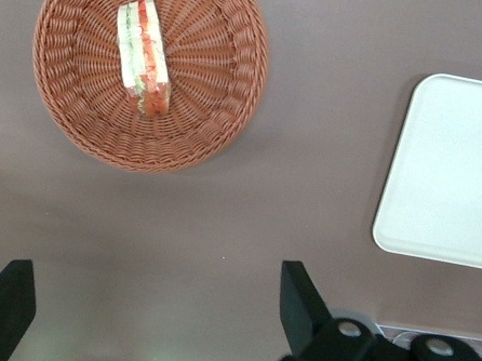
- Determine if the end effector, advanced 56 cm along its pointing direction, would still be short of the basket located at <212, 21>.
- No.
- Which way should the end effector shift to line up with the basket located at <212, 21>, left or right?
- From what I can see, right.
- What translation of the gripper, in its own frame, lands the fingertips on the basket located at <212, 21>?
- Move 4.1 cm right, 13.2 cm up and 41.6 cm forward.
